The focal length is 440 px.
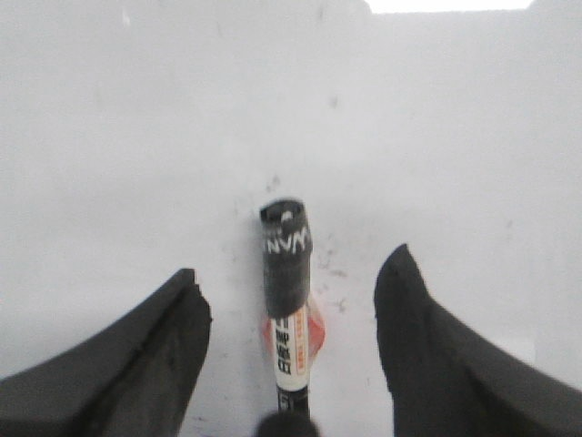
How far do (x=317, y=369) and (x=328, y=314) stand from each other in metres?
0.032

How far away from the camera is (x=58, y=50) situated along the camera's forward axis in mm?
176

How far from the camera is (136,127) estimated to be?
0.186 m

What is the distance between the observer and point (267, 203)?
0.194m

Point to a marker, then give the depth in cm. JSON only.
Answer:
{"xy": [288, 314], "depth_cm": 18.2}

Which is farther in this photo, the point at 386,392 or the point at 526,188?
the point at 386,392

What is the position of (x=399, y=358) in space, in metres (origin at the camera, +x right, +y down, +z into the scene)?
(0.025, 0.037, 0.103)

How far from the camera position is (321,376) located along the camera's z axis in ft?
0.735

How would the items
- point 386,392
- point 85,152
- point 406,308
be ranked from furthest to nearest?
point 386,392
point 85,152
point 406,308

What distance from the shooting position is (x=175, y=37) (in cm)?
17.2

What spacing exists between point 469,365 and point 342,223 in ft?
0.410

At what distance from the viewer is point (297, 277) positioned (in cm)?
17.6

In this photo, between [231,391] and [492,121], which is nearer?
[492,121]

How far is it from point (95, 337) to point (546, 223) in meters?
0.182

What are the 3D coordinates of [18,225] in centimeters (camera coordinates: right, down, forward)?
(-12.4, 1.2, 20.4)

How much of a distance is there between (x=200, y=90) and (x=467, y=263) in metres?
0.137

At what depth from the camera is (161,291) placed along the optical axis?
104mm

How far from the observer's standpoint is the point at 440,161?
18.4 cm
